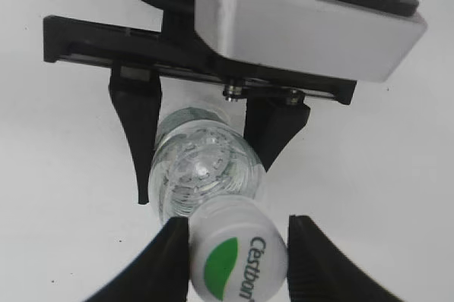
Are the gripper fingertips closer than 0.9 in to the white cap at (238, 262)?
Yes
